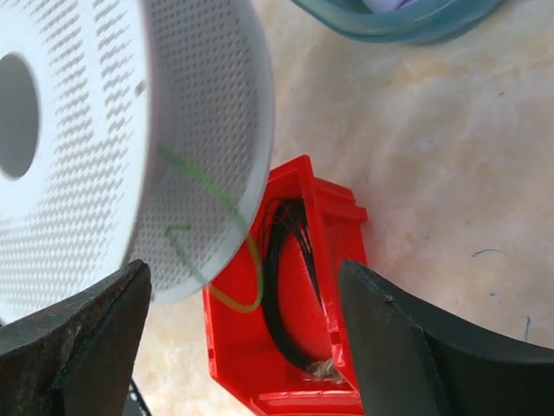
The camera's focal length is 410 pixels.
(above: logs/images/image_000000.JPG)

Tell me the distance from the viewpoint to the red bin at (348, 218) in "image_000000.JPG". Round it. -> 12 inches
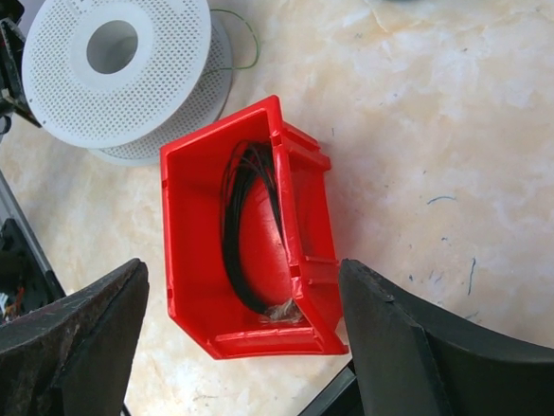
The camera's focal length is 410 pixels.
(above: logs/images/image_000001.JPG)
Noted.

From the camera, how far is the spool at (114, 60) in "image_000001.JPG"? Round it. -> 16 inches
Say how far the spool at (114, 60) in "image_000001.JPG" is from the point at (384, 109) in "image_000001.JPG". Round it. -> 11 inches
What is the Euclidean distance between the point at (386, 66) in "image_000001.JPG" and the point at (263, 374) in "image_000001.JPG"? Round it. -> 11 inches
